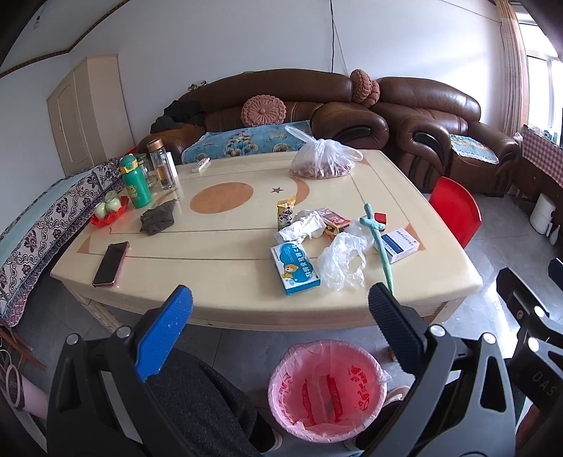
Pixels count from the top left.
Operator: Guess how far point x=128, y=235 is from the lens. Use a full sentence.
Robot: The z-distance from the camera to point x=128, y=235 is 548mm.
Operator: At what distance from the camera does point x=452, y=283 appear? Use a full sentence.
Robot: The camera is separated from point x=452, y=283 by 313mm.
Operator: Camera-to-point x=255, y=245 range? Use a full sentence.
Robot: The scene depth at point x=255, y=245 is 463mm.
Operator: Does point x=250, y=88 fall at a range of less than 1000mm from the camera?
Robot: No
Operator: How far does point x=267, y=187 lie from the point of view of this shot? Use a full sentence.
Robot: Point x=267, y=187 lies at roughly 679mm from the camera.
